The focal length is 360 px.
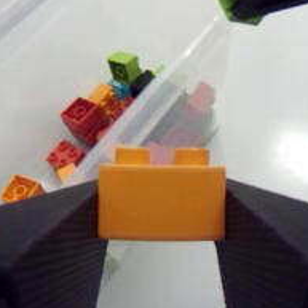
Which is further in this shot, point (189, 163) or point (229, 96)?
point (229, 96)

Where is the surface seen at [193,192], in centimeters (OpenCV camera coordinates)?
(1.1, 1.0, 9.6)

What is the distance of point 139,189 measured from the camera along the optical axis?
97 millimetres

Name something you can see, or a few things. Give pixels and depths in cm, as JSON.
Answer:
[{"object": "orange brick", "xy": [163, 196], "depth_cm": 9.7}]

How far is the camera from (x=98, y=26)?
37.4 cm

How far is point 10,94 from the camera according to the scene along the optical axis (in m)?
0.323

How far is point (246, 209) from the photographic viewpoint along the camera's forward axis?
0.076 m

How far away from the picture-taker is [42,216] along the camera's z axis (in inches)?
2.65

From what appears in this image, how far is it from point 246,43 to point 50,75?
25.8 centimetres

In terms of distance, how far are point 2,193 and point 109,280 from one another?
0.131 meters

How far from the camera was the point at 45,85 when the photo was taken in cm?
35.4

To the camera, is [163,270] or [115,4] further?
[115,4]

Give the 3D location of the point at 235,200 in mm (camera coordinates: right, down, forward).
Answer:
(20, 12, 87)

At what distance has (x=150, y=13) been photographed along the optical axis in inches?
13.56

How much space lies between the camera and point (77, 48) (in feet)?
1.202

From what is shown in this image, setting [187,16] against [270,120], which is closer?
[187,16]

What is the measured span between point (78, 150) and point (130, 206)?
0.956 feet

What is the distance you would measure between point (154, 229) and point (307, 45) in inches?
16.55
